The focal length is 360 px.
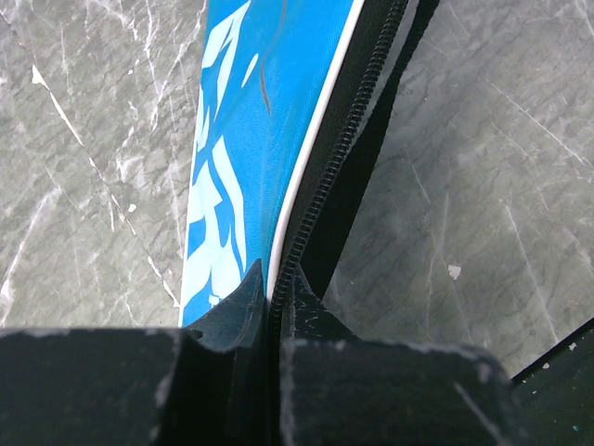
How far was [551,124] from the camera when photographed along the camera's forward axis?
254mm

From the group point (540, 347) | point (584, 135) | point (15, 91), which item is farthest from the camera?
point (15, 91)

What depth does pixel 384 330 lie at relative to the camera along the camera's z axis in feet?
0.798

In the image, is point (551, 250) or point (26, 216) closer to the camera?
point (551, 250)

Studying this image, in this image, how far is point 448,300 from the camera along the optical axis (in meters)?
0.241

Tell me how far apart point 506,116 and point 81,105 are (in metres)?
0.341

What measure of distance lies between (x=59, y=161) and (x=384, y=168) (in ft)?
0.873

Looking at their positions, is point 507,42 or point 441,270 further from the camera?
point 507,42

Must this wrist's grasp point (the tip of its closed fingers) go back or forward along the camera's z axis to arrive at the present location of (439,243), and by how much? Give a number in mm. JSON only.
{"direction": "forward", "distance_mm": 100}

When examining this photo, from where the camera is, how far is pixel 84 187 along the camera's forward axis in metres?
0.295

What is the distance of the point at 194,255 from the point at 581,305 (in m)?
0.259

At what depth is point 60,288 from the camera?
11.04 inches

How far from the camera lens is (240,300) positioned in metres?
0.100

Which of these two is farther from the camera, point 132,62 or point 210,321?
point 132,62

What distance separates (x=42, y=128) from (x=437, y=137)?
0.327 meters

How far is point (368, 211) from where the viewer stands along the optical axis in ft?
0.852

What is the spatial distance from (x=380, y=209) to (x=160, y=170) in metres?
0.174

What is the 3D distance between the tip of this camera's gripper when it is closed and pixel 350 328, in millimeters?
118

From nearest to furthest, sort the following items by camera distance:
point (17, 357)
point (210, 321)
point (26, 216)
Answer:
point (17, 357) < point (210, 321) < point (26, 216)

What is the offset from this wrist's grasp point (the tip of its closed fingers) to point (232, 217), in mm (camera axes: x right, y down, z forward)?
(-28, -22, 47)

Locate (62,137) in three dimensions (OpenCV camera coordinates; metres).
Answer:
(-0.199, -0.074, 0.306)

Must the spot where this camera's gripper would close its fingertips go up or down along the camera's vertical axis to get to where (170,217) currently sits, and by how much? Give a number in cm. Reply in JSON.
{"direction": "up", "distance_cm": 2.3}

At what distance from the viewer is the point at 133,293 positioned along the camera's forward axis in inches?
10.70

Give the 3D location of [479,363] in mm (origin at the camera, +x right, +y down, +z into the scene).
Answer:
(17, 13, 33)

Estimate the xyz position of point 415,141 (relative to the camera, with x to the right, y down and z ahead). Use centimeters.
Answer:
(8.7, -6.1, 26.5)

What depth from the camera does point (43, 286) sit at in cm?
28.3

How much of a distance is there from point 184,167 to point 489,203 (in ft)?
0.744
